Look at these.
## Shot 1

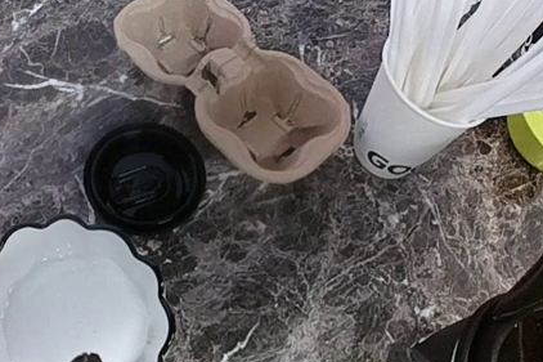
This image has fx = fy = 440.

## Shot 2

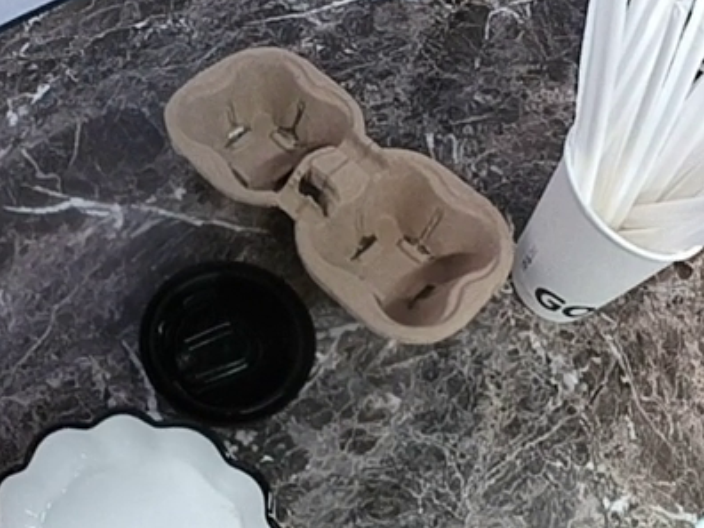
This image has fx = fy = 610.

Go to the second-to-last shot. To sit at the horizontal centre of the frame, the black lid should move right.
